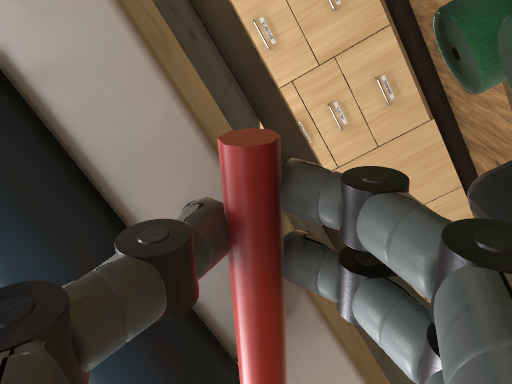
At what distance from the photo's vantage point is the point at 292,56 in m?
1.778

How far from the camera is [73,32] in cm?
14.2

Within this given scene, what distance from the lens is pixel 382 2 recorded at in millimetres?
1709

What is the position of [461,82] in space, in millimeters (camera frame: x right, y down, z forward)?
(185, -99, 391)

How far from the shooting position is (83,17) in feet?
0.460

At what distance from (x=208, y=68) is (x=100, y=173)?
38.7 centimetres

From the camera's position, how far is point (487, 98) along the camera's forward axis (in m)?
1.488

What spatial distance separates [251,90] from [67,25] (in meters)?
0.538

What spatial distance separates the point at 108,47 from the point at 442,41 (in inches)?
13.12

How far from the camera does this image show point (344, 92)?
6.034 ft

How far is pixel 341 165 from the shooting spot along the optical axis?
78.30 inches

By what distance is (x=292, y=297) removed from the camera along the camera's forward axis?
187mm

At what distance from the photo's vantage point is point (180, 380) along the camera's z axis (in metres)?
0.177

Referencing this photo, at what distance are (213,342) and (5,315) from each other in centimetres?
13.6

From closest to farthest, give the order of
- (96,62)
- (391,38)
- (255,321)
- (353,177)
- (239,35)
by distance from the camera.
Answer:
(353,177) < (255,321) < (96,62) < (239,35) < (391,38)

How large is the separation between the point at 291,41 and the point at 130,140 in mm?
1712

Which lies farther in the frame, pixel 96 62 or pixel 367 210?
pixel 96 62

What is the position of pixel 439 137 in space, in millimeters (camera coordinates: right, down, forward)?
(814, -242, 1921)

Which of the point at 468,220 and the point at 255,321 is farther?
the point at 255,321

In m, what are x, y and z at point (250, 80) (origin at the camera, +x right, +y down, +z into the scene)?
(-0.008, -0.170, 0.660)

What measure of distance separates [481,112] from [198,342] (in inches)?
67.01

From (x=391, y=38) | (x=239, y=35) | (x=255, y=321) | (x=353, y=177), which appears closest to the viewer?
(x=353, y=177)

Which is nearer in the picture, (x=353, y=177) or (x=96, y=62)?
(x=353, y=177)
